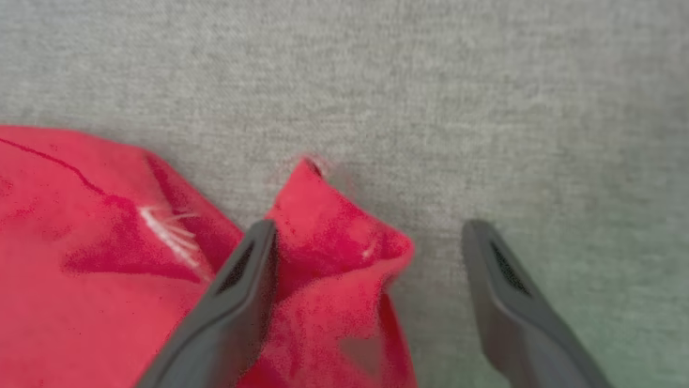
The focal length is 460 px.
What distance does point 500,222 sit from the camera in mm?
102

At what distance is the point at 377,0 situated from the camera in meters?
0.122

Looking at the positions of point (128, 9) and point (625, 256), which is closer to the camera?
point (625, 256)

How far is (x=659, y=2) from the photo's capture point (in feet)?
0.336

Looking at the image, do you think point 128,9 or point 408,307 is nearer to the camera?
point 408,307

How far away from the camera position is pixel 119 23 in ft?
0.477

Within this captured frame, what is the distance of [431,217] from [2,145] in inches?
4.98

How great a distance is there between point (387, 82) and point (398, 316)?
57mm

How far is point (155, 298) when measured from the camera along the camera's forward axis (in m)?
0.112

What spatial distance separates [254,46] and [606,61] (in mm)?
90

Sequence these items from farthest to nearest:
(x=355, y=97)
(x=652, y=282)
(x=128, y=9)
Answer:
(x=128, y=9) > (x=355, y=97) > (x=652, y=282)

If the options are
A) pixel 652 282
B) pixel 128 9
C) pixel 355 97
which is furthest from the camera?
pixel 128 9

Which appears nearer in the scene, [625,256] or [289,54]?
[625,256]

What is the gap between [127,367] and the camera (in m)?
0.115

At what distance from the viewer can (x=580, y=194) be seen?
0.323 feet

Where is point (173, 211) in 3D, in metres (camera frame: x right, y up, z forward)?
(-0.044, -0.005, 0.119)

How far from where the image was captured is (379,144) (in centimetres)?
11.3

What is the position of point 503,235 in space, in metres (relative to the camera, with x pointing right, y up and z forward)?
(0.036, -0.009, 0.101)

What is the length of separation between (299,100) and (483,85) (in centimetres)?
4.7

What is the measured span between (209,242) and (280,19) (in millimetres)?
64

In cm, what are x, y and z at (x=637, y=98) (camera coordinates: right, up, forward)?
(6.6, 2.2, 9.9)

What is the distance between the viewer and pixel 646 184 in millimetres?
95

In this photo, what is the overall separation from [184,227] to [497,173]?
7.7cm
